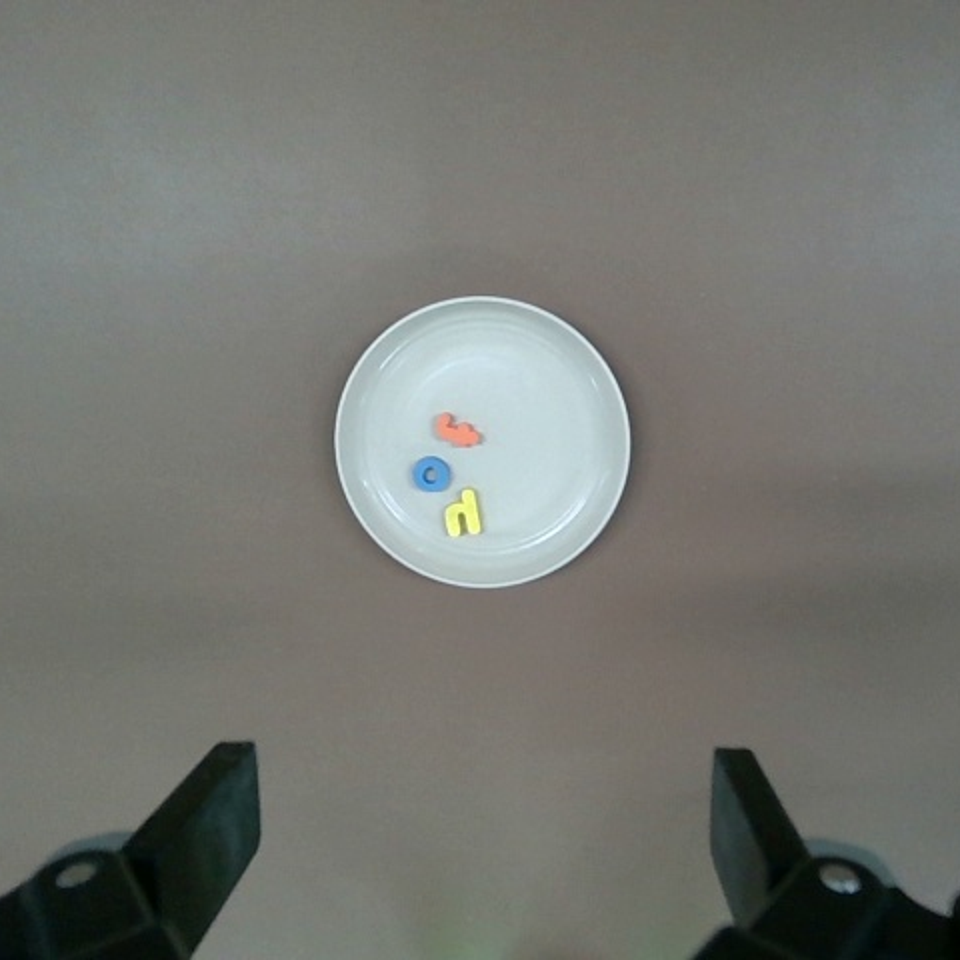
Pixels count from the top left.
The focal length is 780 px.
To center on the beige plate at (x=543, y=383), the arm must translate right.
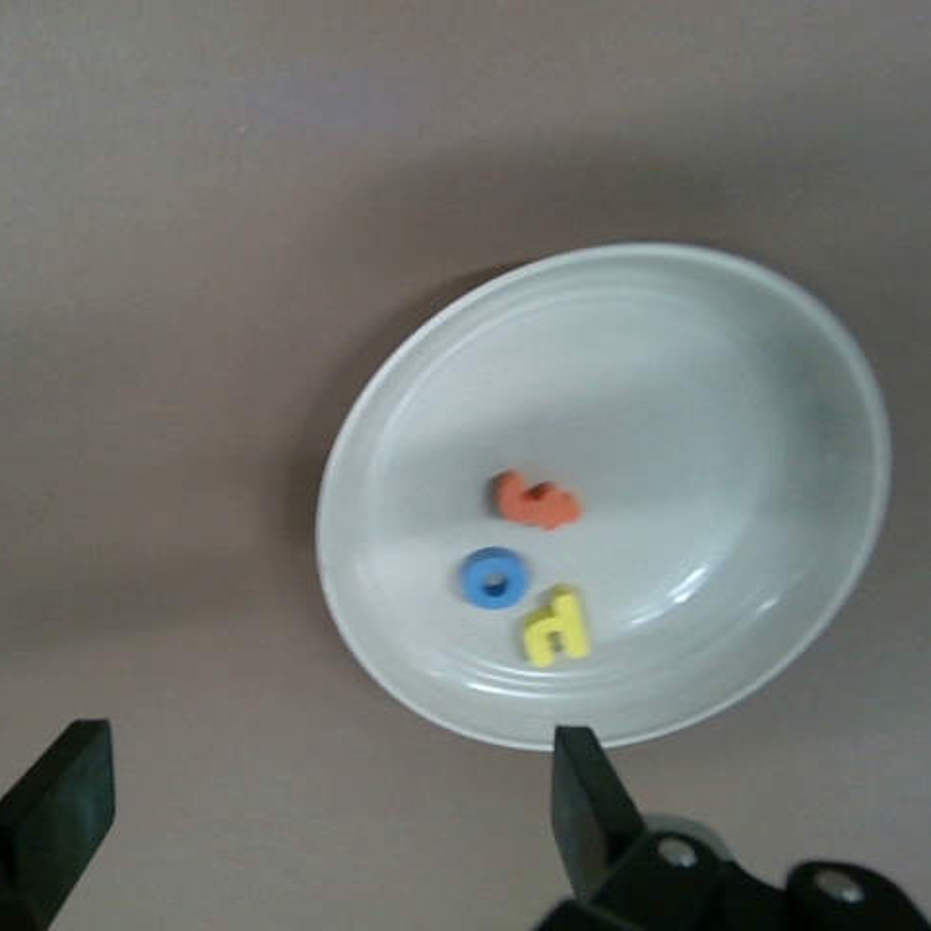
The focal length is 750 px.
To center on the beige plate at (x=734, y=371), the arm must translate right.
